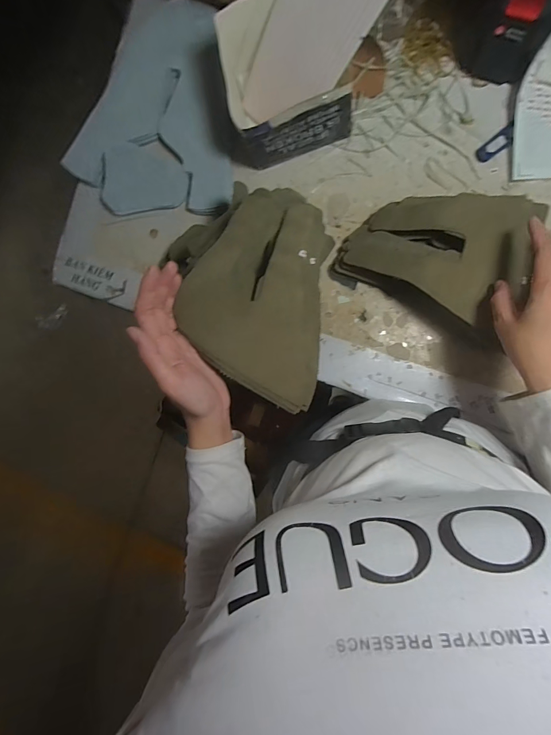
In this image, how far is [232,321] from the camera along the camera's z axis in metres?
0.329

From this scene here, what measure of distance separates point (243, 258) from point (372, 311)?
20.3 cm

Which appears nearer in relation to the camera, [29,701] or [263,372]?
[263,372]

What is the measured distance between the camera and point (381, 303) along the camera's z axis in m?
0.463

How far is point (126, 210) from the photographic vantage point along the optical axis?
52.0 cm

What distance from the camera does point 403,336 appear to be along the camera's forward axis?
45.8 cm

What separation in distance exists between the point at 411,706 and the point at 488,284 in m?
0.370

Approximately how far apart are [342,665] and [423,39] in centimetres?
63.0

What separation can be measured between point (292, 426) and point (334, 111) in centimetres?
56.9

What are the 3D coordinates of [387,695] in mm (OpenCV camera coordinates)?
(43, 127, 139)

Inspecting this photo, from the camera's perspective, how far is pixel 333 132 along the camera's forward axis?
44.3 cm

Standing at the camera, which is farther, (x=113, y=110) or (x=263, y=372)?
(x=113, y=110)

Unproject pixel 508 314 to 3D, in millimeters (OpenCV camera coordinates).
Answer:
(215, -49, 332)

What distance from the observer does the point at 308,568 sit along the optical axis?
0.187 metres

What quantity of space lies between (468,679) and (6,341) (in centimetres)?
198.1

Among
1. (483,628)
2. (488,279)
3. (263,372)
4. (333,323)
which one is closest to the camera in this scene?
(483,628)

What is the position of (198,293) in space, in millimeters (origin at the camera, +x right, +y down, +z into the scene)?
(-71, -69, 333)

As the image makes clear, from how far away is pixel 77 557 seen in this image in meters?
1.799

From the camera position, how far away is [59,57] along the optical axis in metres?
1.690

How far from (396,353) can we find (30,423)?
70.99 inches

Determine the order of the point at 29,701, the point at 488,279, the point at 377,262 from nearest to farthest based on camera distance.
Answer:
the point at 488,279 → the point at 377,262 → the point at 29,701

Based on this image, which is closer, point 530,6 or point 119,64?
point 530,6

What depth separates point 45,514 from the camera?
1711 millimetres
